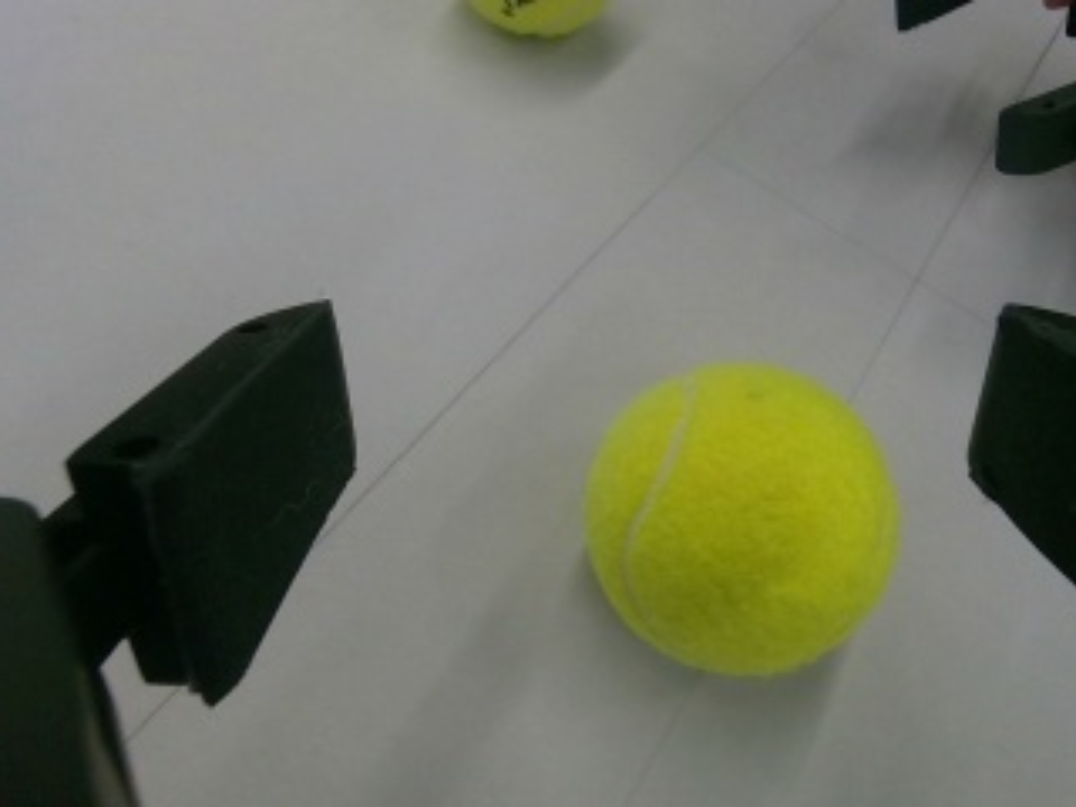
The real width of the tennis ball near (741, 495) is roughly 0.062 m.
